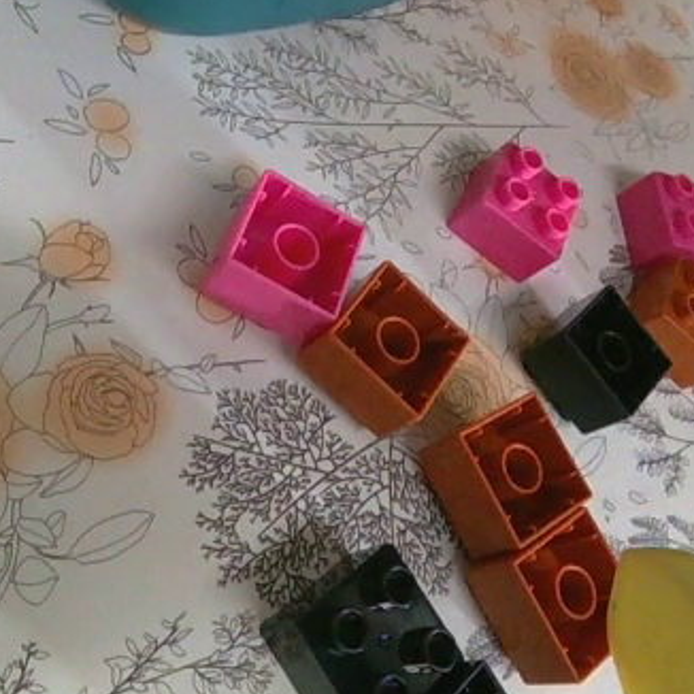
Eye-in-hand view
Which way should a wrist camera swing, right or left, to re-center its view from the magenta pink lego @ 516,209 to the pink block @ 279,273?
left
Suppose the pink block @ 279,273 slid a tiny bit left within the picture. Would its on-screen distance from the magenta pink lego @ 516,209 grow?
yes
